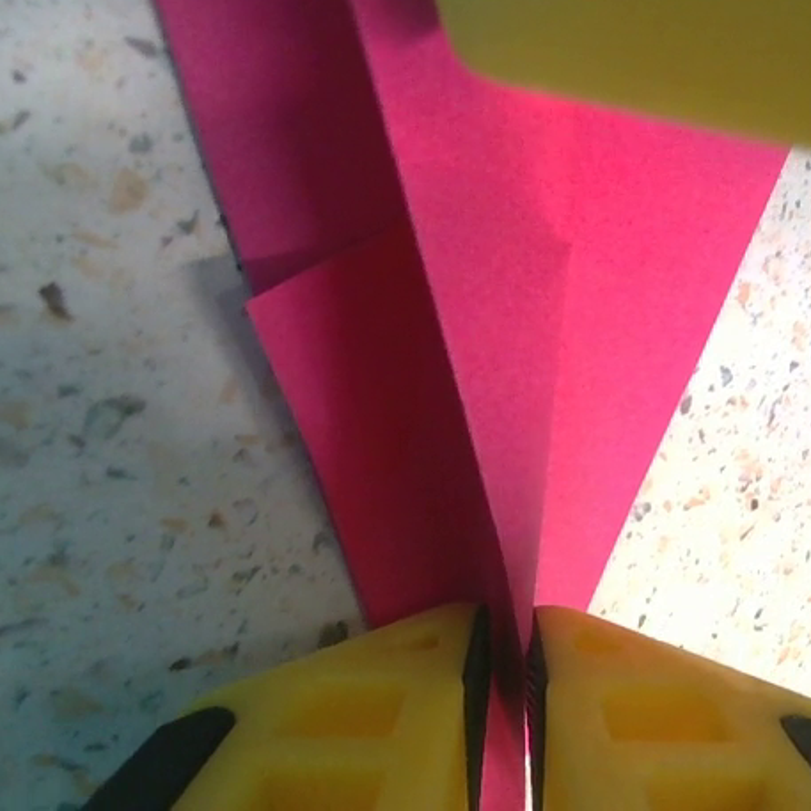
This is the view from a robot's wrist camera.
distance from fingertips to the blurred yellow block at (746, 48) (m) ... 0.08
